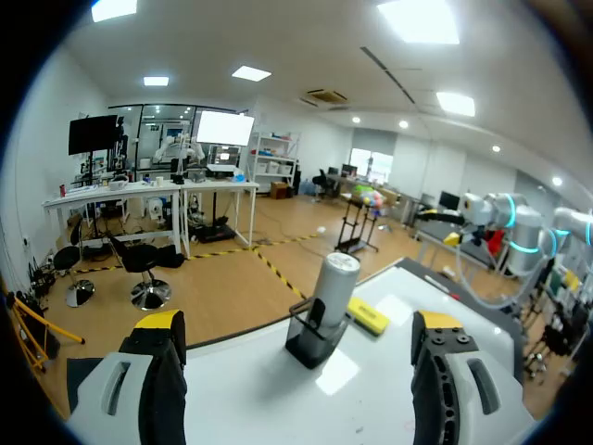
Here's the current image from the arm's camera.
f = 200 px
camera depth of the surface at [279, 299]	1524 millimeters
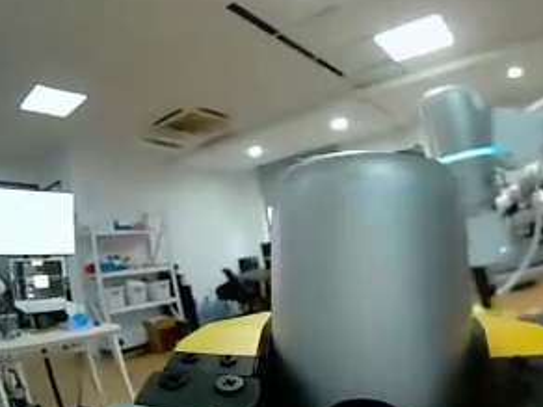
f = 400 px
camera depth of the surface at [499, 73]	3742 millimeters
